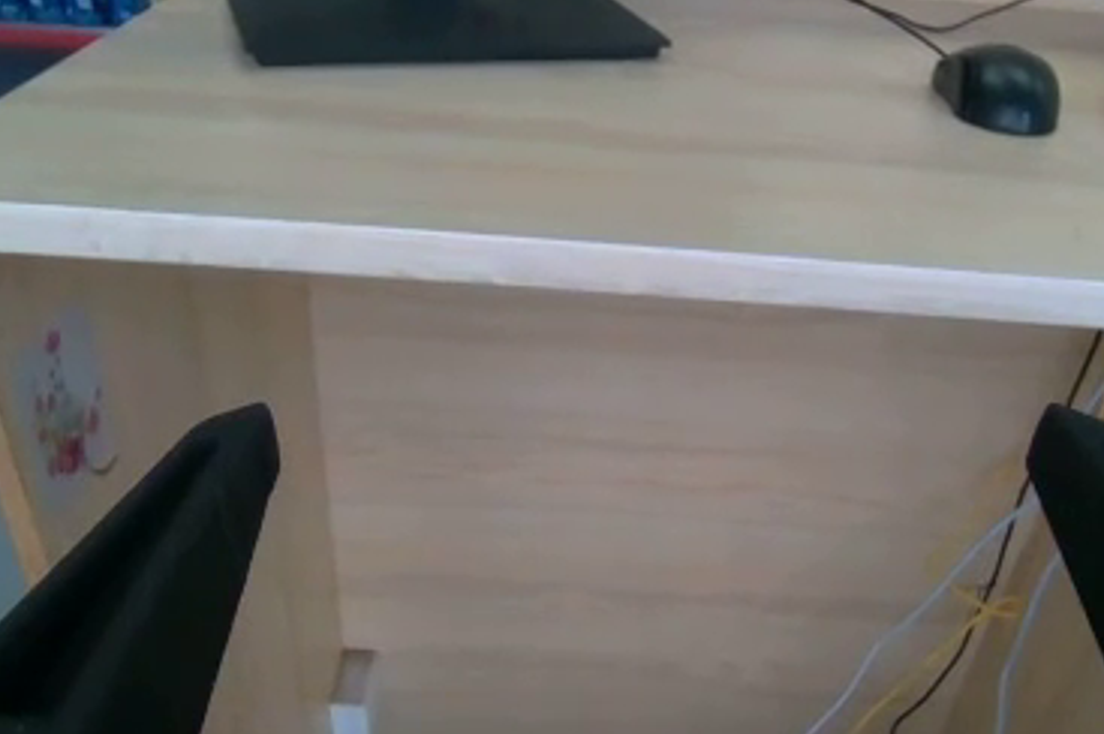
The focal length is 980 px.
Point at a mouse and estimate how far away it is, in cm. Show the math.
Position in the image: (994, 79)
Edges: (937, 90), (1057, 90)
Size in the image = 1057 - 937 = 120 px
Physical size ≈ 5.8 cm
Distance from the camera = focal length * physical size / size in the image = 980 * 5.8 / 120 = 47.4 cm
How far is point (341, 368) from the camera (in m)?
0.89
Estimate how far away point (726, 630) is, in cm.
112.1
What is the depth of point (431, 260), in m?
0.36
